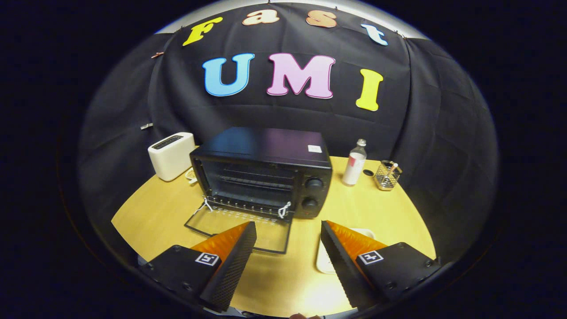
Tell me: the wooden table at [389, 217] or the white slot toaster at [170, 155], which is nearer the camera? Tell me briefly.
Pretty sure it's the wooden table.
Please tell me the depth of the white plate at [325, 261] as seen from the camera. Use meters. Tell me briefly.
The depth is 0.251 metres.
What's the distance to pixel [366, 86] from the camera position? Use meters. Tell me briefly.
Roughly 0.656 metres from the viewpoint.
